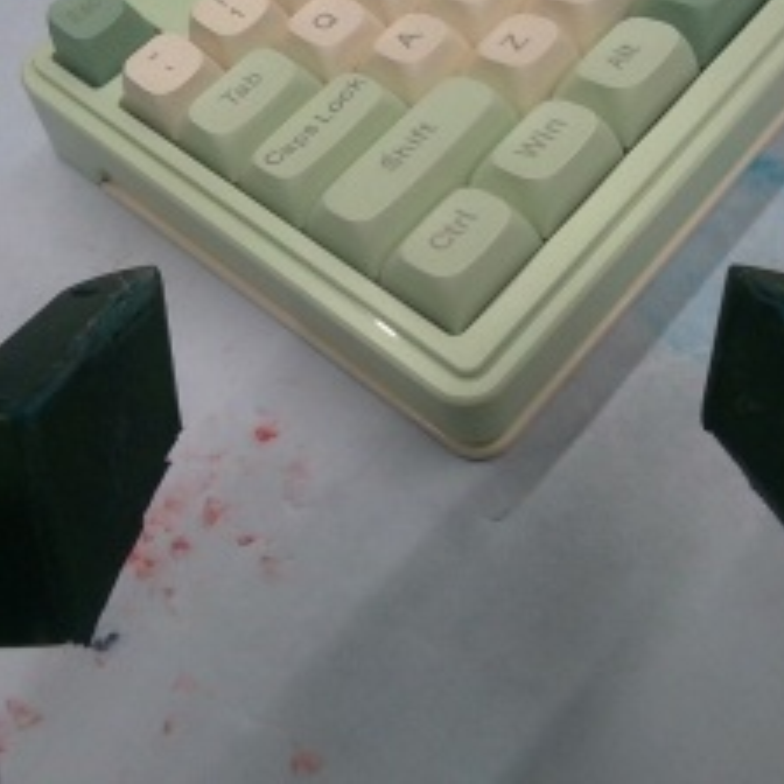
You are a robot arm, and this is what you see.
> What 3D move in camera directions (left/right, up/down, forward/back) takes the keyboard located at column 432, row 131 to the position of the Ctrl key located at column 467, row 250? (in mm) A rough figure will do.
right by 5 millimeters / down by 23 millimeters / back by 13 millimeters
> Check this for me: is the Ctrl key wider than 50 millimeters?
no
